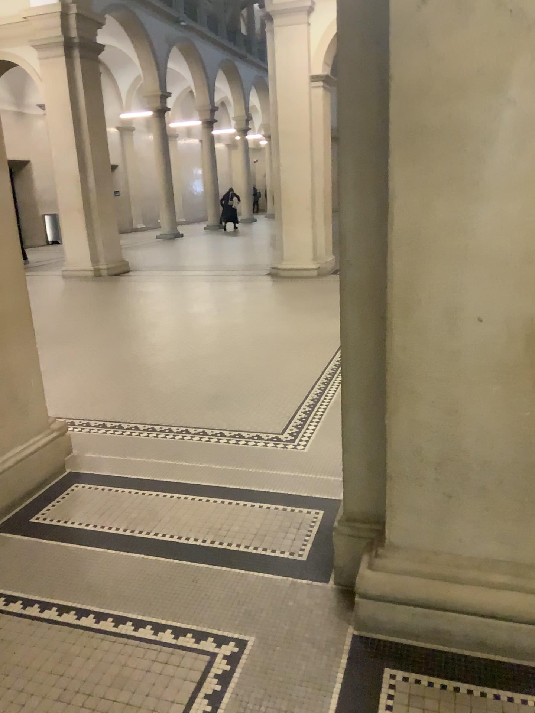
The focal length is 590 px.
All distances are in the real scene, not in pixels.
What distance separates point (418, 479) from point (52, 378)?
362 cm

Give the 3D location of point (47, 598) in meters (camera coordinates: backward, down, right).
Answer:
(-2.27, 0.96, -0.84)

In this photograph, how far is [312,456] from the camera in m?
3.39

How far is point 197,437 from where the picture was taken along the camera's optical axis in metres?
3.70

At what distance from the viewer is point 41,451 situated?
3166mm

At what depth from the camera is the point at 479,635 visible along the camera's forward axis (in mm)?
1919

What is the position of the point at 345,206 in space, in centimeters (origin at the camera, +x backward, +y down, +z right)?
(-201, -49, 27)

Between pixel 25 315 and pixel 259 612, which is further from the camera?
pixel 25 315

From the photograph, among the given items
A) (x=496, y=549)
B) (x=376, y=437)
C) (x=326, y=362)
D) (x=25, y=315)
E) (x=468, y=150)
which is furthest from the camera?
(x=326, y=362)

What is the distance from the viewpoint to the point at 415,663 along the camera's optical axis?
1.91m

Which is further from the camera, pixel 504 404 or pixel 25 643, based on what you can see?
pixel 25 643

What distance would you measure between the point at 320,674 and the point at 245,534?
0.85 meters

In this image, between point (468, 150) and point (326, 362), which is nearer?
point (468, 150)

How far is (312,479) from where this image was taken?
10.2 feet

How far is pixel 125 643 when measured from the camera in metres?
2.03

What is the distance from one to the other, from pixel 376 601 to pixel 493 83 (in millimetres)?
1655

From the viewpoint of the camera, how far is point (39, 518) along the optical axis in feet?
9.32

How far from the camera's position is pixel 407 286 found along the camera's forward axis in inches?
70.1

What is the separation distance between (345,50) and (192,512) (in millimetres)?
2095

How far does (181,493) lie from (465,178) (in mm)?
2107

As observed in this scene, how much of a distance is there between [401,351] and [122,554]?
5.03 feet

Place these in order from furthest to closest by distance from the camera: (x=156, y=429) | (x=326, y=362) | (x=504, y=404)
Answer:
(x=326, y=362) → (x=156, y=429) → (x=504, y=404)

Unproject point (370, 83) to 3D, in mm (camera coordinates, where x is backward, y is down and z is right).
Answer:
(-1838, -828, 326)
